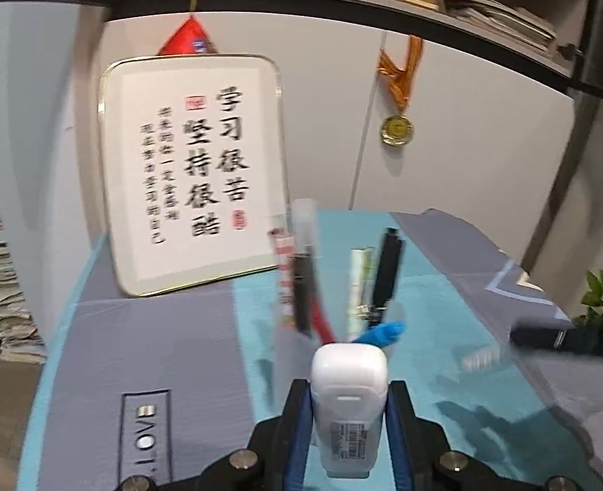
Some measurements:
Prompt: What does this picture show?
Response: A gripper holds a small white item with a barcode over a cloth-covered table, with a pen holder, a framed piece of Chinese calligraphy and a hanging medal behind it.

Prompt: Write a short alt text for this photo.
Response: Gripper holding a white object above a desk with pens and framed calligraphy.

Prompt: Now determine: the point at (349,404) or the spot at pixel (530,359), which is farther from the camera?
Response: spot at pixel (530,359)

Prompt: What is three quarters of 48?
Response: 36

